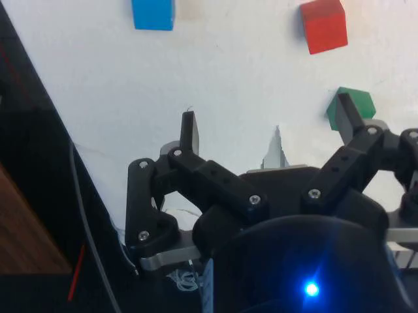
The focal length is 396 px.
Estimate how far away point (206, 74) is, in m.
0.61
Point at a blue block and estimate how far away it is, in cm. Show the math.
Pixel: (153, 14)
Opposite edges: (133, 15), (174, 15)
Size in the image = 174 - 133 = 41 px
True size ≈ 5.0 cm
Depth = focal length · true size / size in the image = 396 · 5.0 / 41 = 48.3 cm
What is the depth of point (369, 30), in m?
0.55
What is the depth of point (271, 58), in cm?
58.9
